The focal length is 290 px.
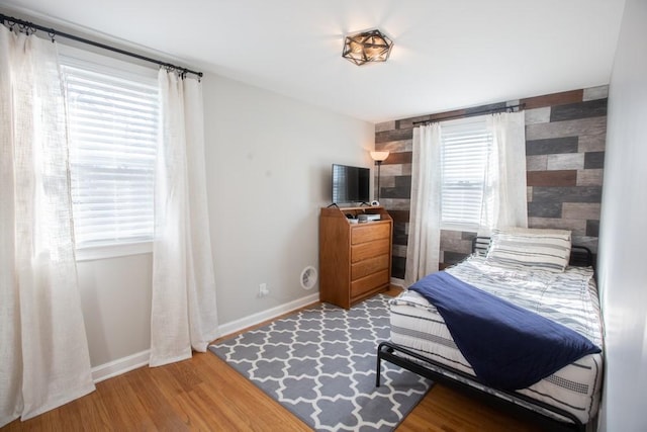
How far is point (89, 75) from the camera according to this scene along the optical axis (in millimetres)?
2070

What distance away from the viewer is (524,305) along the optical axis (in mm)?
1944

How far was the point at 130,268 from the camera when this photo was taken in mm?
2293

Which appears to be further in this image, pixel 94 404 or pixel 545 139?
pixel 545 139

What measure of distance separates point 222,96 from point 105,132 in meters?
1.04

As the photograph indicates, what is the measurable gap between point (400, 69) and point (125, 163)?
2.41 metres

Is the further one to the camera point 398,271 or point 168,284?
point 398,271

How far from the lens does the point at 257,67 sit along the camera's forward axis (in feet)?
8.33

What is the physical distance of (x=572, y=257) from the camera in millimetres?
3039

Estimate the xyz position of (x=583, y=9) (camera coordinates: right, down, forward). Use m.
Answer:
(1.53, -1.21, 1.69)

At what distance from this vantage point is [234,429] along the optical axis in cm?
174

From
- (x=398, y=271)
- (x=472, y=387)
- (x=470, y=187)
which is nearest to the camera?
(x=472, y=387)

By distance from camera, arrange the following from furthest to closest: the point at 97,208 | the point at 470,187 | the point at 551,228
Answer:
the point at 470,187 > the point at 551,228 > the point at 97,208

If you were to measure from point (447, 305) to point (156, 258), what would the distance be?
220 centimetres

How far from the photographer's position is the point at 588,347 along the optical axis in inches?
56.1

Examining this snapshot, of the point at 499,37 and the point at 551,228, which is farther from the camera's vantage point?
the point at 551,228

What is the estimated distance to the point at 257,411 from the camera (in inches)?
74.0

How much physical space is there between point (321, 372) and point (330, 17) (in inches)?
99.3

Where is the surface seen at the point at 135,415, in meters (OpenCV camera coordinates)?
(-1.20, 1.27, 1.84)

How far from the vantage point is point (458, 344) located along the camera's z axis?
1.73 m

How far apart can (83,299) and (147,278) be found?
42 cm

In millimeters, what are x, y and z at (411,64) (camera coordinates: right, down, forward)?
(747, -1281, 2436)

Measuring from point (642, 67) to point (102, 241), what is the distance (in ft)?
10.1
